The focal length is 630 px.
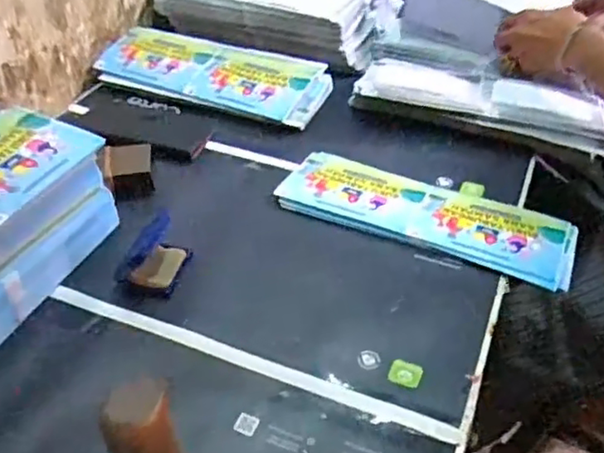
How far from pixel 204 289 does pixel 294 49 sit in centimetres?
50.8

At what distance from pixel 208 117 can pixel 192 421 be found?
0.503m

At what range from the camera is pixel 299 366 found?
0.554m

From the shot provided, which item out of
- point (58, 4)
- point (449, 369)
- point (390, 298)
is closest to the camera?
point (449, 369)

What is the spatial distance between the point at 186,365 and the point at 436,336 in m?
0.226

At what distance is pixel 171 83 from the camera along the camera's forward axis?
36.14 inches

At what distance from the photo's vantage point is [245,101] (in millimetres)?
873

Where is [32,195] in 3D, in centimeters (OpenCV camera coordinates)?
(-24.9, -2.9, 58.3)

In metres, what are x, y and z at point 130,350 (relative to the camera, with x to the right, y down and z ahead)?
(-0.149, 0.108, 0.547)

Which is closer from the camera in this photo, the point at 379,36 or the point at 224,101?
the point at 224,101

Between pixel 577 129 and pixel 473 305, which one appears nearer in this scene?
pixel 473 305

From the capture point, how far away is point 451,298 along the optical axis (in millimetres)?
612

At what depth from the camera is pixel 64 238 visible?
628 millimetres

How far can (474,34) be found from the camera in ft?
3.349

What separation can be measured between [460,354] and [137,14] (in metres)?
0.793

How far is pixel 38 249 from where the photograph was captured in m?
0.600

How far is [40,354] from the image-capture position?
55.7 cm

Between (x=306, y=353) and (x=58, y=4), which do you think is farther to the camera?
(x=58, y=4)

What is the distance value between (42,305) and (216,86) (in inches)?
16.56

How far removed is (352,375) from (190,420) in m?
0.141

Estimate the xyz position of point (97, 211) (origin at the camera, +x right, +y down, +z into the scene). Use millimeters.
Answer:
(-216, -15, 666)

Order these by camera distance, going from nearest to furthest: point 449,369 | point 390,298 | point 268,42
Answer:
point 449,369 → point 390,298 → point 268,42

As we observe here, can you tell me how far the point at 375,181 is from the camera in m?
0.756
